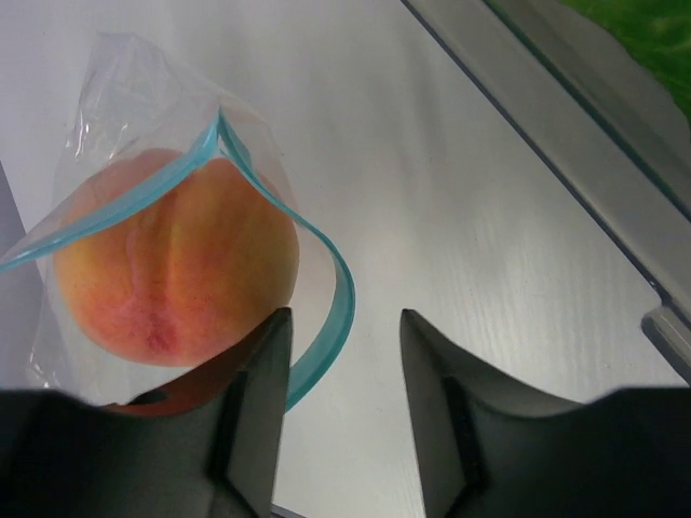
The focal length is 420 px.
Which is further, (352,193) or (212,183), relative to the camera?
(352,193)

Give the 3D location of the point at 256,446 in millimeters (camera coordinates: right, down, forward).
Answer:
(-21, 41, 94)

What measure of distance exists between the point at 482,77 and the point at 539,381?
0.551 ft

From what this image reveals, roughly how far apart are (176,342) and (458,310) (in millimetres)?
155

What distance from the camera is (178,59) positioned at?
1.063 feet

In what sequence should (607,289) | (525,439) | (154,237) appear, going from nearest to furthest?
(525,439), (154,237), (607,289)

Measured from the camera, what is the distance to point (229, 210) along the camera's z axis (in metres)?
0.146

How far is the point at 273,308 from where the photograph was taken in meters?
0.154

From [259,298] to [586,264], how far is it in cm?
14.8

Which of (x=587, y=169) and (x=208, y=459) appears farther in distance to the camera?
(x=587, y=169)

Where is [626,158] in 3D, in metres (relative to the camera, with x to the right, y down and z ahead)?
(0.068, -0.026, 0.103)

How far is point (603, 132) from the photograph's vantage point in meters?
0.104

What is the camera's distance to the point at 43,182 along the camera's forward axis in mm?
543

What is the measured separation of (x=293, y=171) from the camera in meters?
0.284

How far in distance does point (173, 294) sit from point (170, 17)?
0.913ft

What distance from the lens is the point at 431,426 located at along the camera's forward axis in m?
0.097

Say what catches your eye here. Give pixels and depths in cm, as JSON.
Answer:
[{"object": "peach", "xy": [178, 270], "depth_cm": 13.7}, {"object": "zipper", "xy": [337, 291], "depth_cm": 27.9}]

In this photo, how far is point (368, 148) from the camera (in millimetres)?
246
